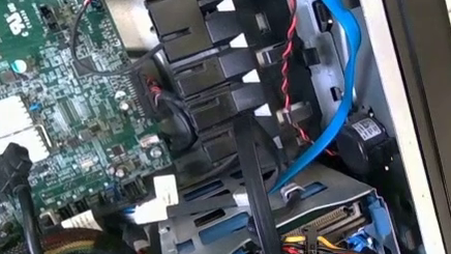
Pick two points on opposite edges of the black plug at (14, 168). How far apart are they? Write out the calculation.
Actual size ~ 2.7 cm
Edge pixels: (3, 193), (25, 148)
Apparent size = sqrt((25 - 3)**2 + (193 - 148)**2) = 50 px
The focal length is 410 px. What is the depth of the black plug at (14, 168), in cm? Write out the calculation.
Depth = focal length * actual size / apparent size = 410 * 2.7 / 50 = 22.1 cm
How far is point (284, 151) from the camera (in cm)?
24.5
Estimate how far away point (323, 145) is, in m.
0.237
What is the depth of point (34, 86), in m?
0.268
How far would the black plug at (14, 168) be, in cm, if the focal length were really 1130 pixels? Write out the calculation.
Depth = focal length * actual size / apparent size = 1130 * 2.7 / 50 = 61.0 cm
